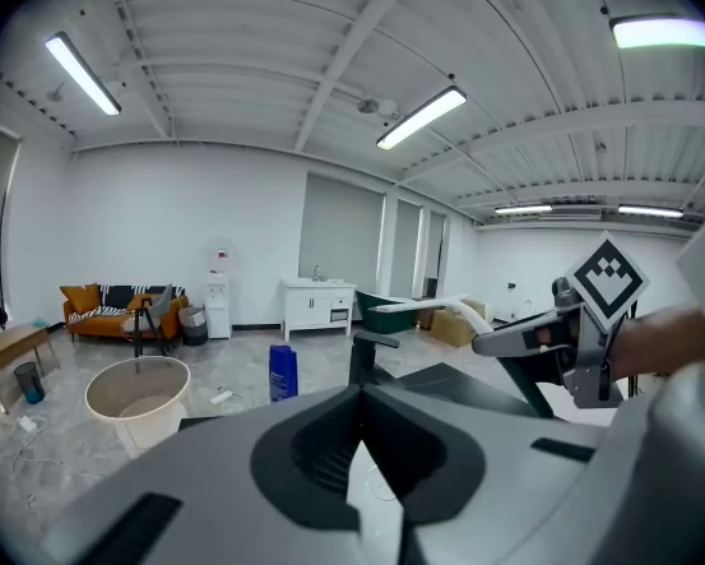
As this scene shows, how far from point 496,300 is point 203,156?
6.538m

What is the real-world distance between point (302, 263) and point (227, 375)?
1855 mm

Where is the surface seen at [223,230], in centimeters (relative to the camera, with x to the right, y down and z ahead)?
(-171.4, -71.2, 227.1)

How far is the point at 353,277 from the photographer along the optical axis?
3339 millimetres

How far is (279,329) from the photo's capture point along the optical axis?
273.7 centimetres

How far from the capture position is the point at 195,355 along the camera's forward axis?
165.2 centimetres

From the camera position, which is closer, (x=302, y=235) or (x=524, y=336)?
(x=524, y=336)

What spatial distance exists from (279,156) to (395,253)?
2.581m

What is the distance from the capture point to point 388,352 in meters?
2.333

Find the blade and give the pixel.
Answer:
(413,306)

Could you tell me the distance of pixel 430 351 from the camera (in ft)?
7.931

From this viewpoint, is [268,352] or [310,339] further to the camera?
[310,339]

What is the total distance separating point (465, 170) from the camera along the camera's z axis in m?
2.636

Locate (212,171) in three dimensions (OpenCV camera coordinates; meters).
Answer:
(-1.884, -1.512, 2.081)

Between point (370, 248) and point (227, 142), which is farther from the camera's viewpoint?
point (370, 248)

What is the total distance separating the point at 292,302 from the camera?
7.829 feet

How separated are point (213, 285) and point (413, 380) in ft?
7.996

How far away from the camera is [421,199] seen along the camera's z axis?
3.735 m
